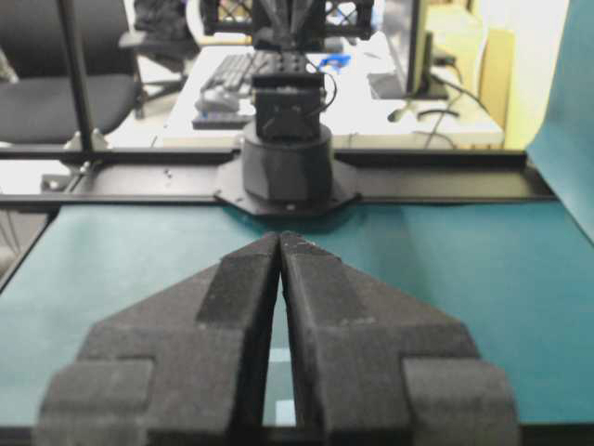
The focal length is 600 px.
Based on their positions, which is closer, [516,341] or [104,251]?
[516,341]

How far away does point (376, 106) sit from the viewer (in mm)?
1205

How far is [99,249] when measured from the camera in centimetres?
66.2

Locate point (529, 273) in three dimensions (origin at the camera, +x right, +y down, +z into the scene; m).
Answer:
(0.243, 0.043, 0.620)

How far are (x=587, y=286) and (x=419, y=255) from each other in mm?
167

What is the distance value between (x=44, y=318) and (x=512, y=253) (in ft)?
1.578

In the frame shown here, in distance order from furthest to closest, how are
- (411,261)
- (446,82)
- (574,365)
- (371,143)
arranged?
(446,82), (371,143), (411,261), (574,365)

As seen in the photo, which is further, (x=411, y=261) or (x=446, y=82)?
(x=446, y=82)

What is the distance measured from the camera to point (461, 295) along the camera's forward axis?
22.95 inches

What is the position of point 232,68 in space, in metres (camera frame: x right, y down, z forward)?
(-0.133, -0.358, 1.324)

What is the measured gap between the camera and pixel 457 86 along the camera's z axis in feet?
4.182

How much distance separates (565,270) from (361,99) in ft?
2.288

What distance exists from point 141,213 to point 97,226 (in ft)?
0.181

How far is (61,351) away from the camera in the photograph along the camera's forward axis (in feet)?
1.711

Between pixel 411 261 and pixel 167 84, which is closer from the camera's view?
pixel 411 261

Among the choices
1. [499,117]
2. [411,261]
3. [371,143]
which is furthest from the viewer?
[499,117]

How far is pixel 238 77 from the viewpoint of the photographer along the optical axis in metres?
1.267

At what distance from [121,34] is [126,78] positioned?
0.185 metres

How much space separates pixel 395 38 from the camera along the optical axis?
1246 millimetres

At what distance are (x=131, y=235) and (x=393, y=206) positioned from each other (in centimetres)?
31.1

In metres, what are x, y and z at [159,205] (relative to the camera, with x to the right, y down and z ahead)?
(-0.167, -0.032, 0.751)

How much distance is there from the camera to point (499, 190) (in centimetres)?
77.6

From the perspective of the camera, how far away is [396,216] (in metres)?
0.709
